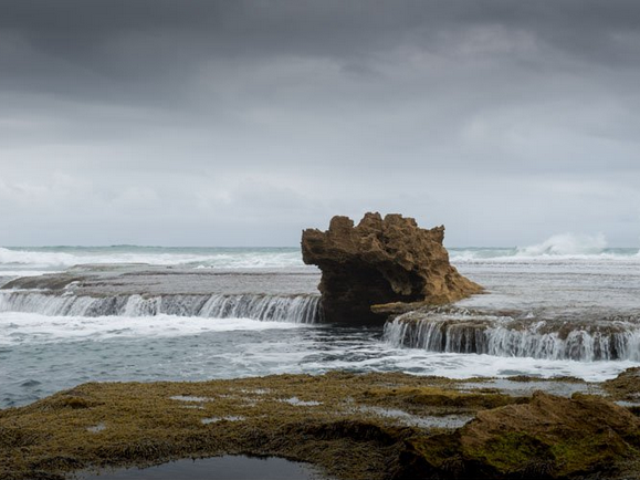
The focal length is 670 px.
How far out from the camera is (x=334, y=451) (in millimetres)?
8095

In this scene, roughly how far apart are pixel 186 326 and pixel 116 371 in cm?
1011

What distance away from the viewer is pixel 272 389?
496 inches

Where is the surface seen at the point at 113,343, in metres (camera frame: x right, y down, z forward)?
(-7.60, 3.80, 24.57)

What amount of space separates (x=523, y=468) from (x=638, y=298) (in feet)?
84.2

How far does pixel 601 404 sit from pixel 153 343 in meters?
19.0

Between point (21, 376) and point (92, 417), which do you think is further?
point (21, 376)

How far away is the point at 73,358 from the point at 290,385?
10.8 m

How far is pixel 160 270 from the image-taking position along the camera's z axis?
61.5 meters

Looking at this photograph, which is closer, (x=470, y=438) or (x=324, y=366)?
(x=470, y=438)

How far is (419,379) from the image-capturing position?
1409cm

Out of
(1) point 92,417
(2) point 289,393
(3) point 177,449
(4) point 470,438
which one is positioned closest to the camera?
(4) point 470,438

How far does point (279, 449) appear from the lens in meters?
8.38

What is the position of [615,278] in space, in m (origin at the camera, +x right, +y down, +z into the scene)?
(21.03, 2.72, 47.91)

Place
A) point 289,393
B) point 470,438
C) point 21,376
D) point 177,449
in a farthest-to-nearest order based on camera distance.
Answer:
point 21,376, point 289,393, point 177,449, point 470,438

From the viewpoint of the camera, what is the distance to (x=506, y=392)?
39.5 ft

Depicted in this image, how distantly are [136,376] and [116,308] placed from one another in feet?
55.7

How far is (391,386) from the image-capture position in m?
12.9

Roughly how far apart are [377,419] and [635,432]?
10.5 feet

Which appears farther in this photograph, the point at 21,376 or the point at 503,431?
the point at 21,376

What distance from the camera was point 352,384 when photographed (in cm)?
1332

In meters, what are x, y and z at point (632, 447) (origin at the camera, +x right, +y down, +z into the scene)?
(3.51, 2.33, 7.55)

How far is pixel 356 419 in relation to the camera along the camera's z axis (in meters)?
9.03
